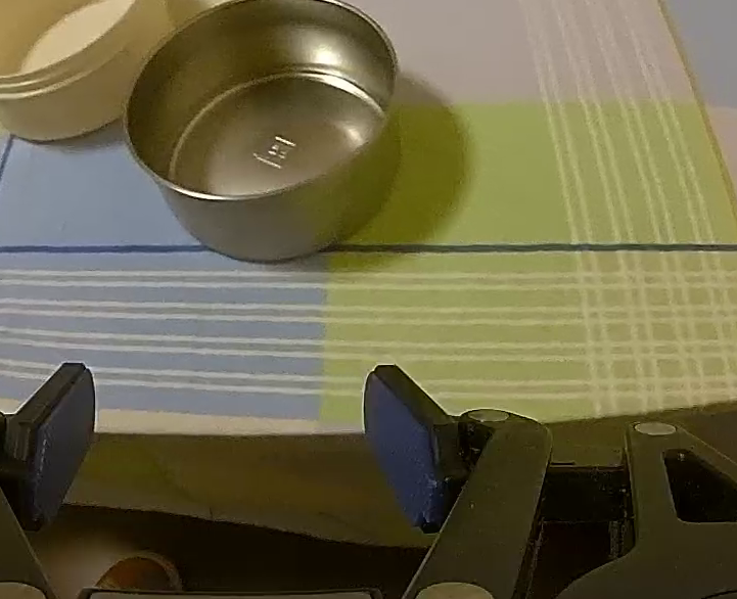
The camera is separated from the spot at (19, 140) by 14.2in.
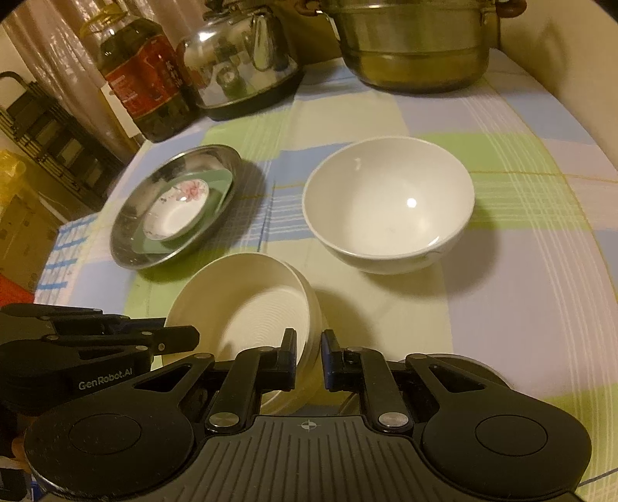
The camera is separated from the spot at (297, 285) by 7.1in.
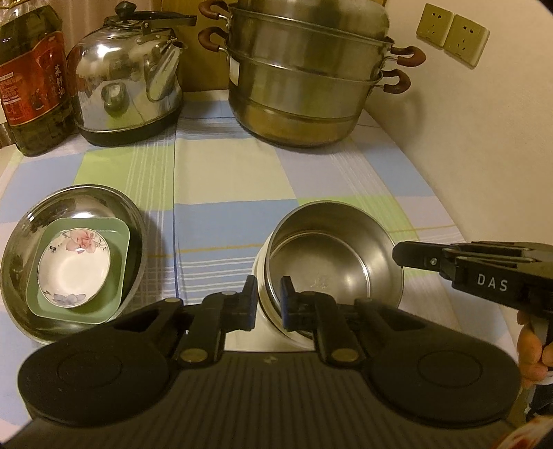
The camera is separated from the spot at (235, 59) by 13.9in.
